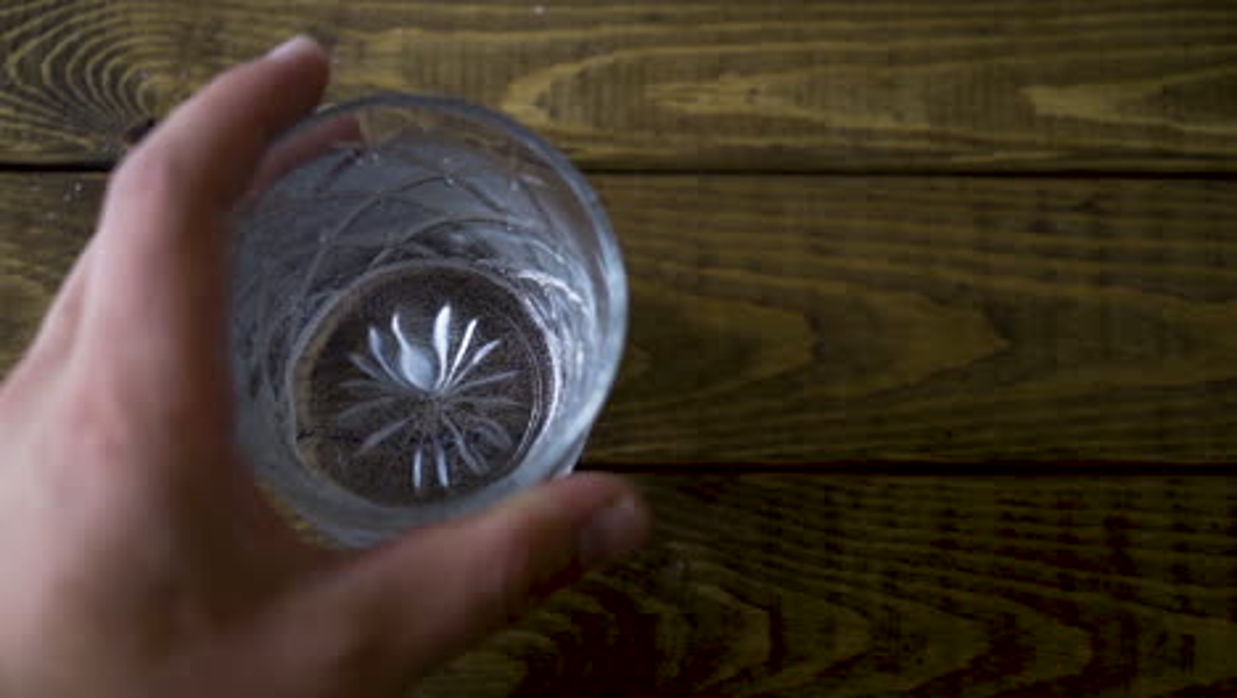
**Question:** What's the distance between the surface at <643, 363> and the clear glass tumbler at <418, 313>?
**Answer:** approx. 1.8 inches

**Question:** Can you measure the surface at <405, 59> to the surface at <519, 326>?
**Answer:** approx. 2.2 inches

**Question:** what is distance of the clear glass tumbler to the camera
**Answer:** approx. 13.3 inches

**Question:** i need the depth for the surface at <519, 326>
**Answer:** approx. 13.3 inches

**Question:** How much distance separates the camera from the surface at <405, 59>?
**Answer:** approx. 13.3 inches

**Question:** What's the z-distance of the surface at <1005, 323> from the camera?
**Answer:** approx. 13.2 inches

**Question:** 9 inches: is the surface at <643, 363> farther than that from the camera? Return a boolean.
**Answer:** true

